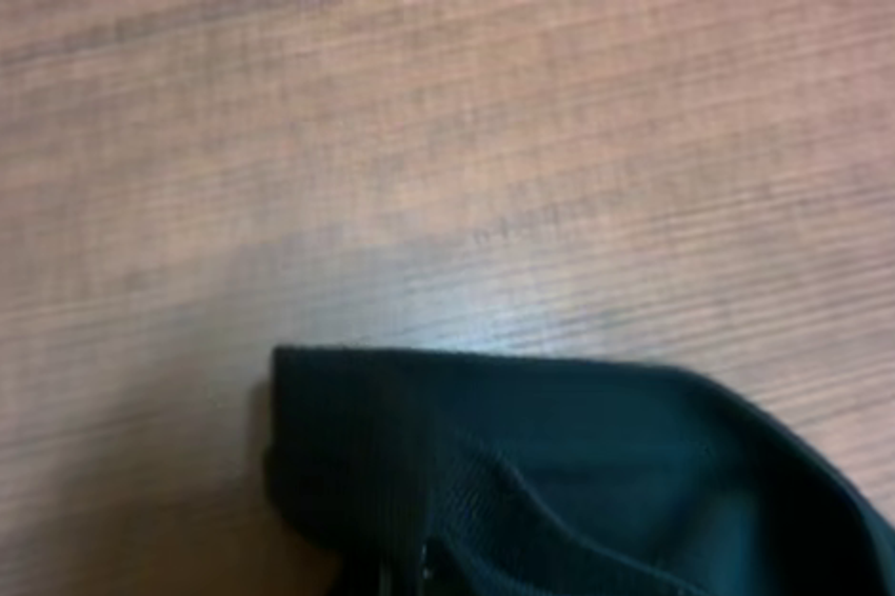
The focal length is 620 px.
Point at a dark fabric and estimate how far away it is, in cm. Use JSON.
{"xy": [614, 536], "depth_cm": 10.9}
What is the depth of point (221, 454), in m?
0.109
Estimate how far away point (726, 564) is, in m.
0.110
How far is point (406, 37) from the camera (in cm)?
13.5
